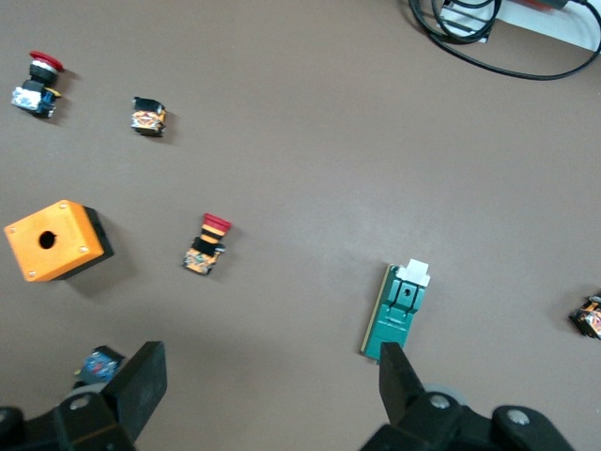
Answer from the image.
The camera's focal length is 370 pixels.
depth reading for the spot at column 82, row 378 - 17.4 in
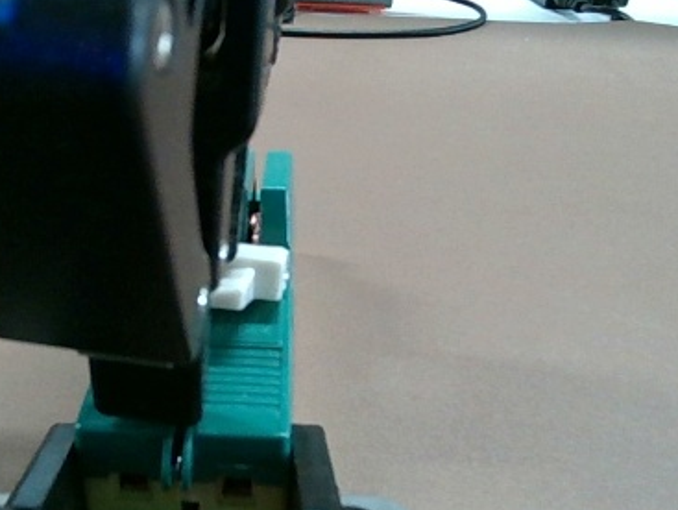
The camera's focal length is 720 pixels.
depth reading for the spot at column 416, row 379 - 8.1 in
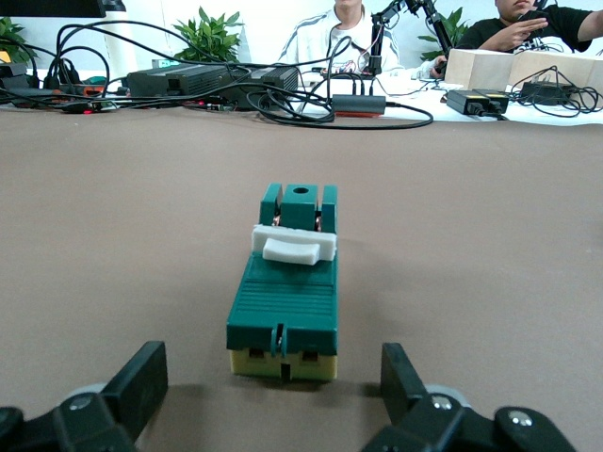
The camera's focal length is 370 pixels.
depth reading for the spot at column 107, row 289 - 8.0 in
